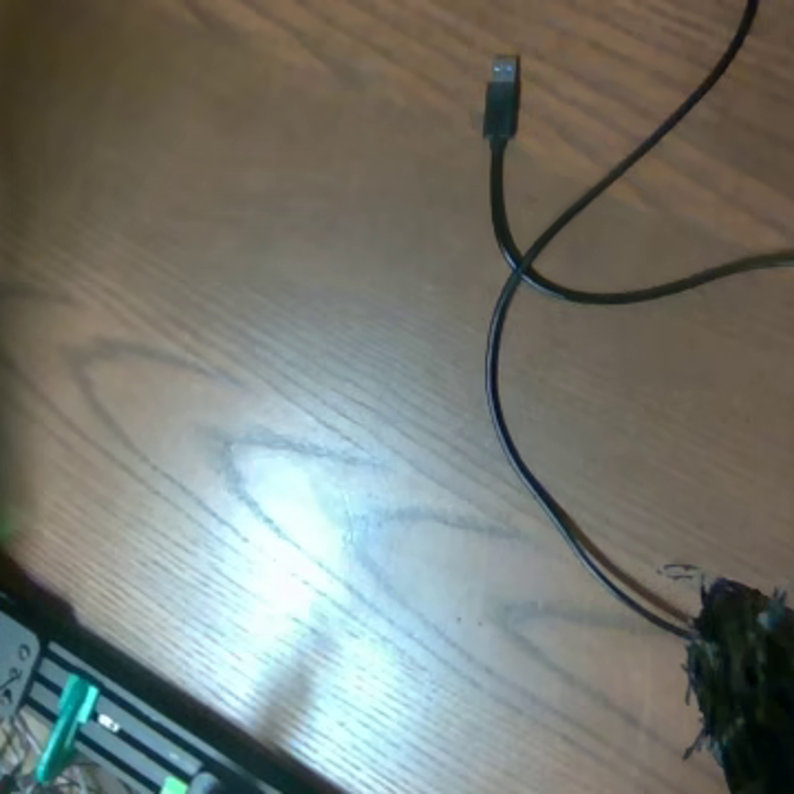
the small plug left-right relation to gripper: right
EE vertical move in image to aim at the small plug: up
